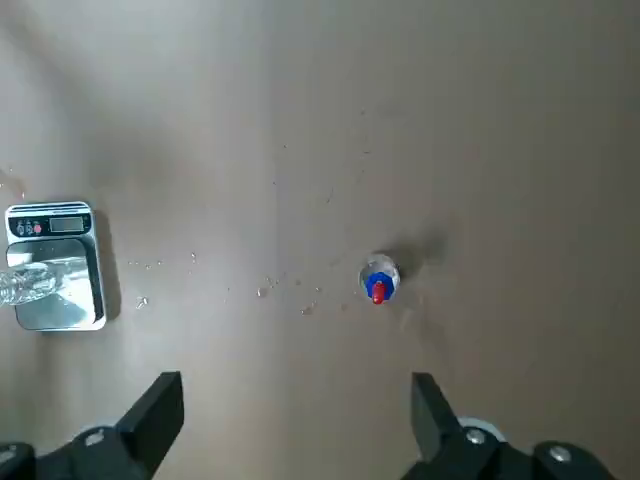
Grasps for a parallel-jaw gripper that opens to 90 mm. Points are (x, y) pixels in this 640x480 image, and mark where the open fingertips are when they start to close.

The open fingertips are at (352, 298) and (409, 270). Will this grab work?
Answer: Yes

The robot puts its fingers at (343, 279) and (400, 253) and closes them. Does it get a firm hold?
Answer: No

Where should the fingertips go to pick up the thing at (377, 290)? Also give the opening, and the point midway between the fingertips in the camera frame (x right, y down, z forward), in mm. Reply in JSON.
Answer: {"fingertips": [[354, 293], [405, 271]], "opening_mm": 69, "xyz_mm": [74, 52, 493]}

